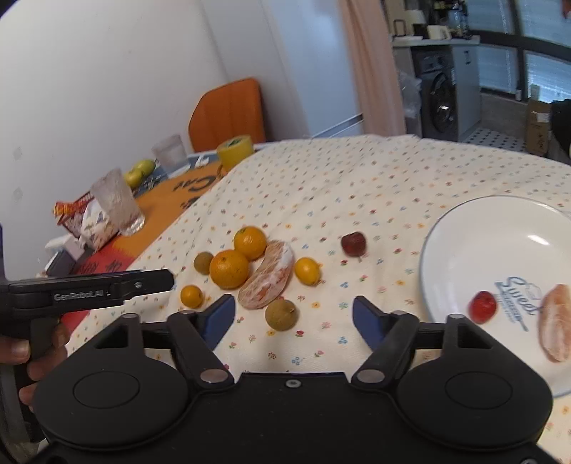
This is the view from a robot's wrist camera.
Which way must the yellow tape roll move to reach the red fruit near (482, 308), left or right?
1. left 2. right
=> 2
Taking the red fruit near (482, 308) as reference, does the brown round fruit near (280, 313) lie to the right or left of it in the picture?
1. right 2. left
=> 2
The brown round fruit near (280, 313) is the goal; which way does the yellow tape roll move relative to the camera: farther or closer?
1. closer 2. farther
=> 1
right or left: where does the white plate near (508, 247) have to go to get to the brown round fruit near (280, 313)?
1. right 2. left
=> 2
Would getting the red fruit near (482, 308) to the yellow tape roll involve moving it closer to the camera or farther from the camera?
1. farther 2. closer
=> 1
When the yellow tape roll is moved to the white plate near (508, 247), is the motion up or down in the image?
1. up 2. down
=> 2
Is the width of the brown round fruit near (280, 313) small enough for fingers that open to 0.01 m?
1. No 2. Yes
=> 1
